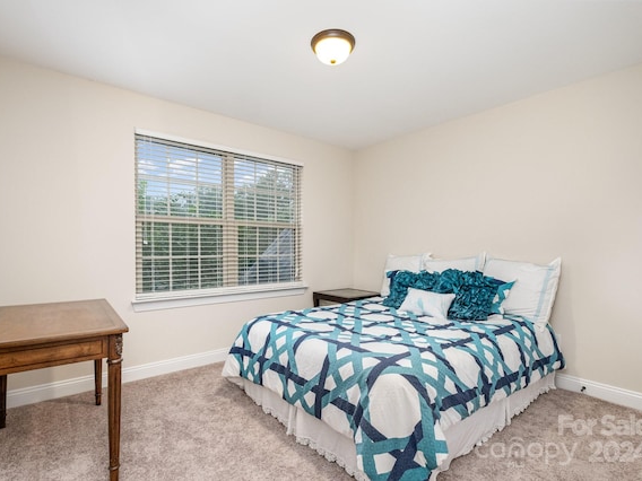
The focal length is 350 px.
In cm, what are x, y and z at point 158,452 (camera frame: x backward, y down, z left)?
(-187, 116, 88)

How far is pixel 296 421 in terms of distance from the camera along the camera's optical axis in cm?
202

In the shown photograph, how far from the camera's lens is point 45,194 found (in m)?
2.50

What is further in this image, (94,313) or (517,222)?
(517,222)

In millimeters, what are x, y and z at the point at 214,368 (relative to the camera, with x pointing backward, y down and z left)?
(-3179, 1183, 986)

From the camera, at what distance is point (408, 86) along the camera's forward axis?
2802 millimetres

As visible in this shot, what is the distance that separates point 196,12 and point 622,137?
118 inches

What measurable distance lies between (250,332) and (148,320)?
109 centimetres

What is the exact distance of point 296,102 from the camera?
3111 millimetres

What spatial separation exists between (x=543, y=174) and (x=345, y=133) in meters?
1.99

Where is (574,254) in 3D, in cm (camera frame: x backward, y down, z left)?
(-277, 11, -199)

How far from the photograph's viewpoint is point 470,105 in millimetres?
3187

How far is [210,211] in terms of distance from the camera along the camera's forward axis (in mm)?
3390

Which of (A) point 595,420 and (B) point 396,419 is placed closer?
(B) point 396,419

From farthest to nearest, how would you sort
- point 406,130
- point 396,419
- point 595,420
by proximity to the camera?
1. point 406,130
2. point 595,420
3. point 396,419

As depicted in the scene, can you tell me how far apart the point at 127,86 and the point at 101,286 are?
1624mm

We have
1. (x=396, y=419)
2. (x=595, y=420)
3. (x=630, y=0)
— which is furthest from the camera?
(x=595, y=420)

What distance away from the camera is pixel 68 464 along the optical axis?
176 centimetres

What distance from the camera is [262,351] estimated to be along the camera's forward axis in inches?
90.9

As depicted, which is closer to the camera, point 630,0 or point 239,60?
point 630,0

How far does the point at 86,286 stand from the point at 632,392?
13.4 feet

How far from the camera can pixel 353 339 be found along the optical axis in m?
2.08

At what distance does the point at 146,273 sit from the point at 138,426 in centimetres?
128
